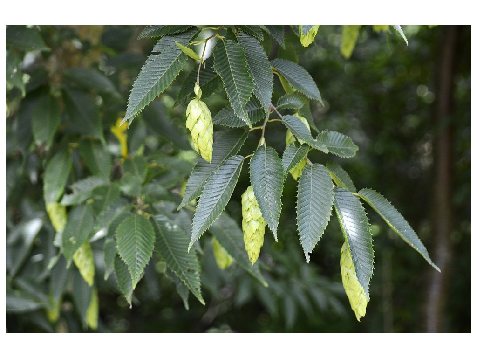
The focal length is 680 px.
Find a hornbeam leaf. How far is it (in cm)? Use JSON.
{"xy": [356, 234], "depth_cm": 47.2}
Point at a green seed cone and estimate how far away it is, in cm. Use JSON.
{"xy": [252, 224], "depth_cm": 48.1}
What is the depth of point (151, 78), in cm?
47.2
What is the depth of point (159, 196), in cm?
67.6
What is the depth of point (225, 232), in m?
0.654
